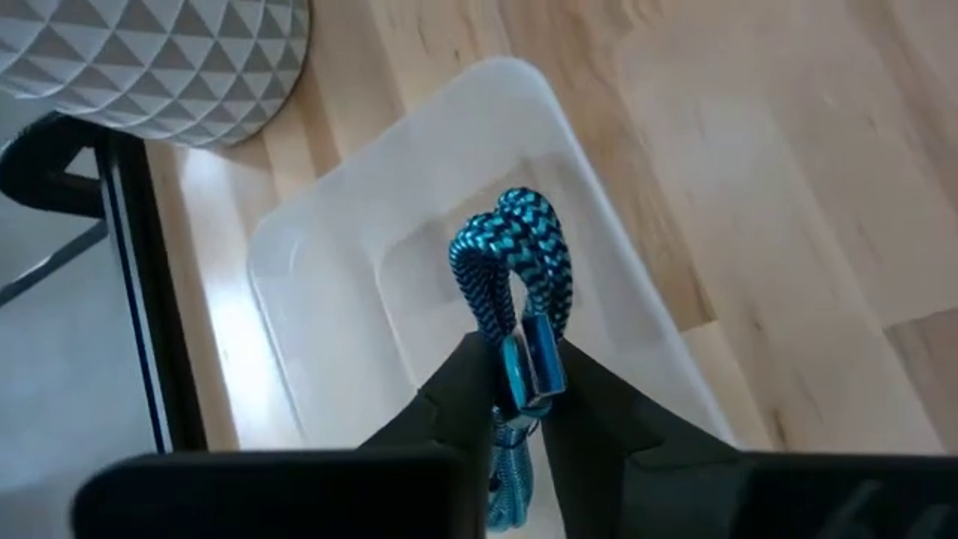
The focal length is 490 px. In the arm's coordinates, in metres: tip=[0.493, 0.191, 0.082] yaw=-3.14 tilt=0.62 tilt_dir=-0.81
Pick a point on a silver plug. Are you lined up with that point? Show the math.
Silver plug: pixel (533, 360)
Where the gripper would land, going straight down: (608, 340)
Offset right in the image: about 0.010 m, ignoring height (the point only appears left of the landing spot because of the viewpoint)
Offset up in the image: about 0.002 m
Image right, in the arm's axes = (cos(yaw), sin(yaw)) = (cos(-3.14), sin(-3.14)) = (-1.000, -0.002)
Image up, in the arm's axes = (-sin(yaw), cos(yaw)) = (0.002, -1.000)
Move = offset right * image right + offset up * image up = 0.010 * (-1.000, -0.002) + 0.002 * (0.002, -1.000) = (-0.010, -0.002) m
New position = tip + move = (0.493, 0.191) + (-0.010, -0.002) = (0.483, 0.189) m
Length of the move = sqrt((-0.010)^2 + (-0.002)^2) = 0.010 m
Lined up (within 0.02 m)? 0.010 < 0.02, so yes
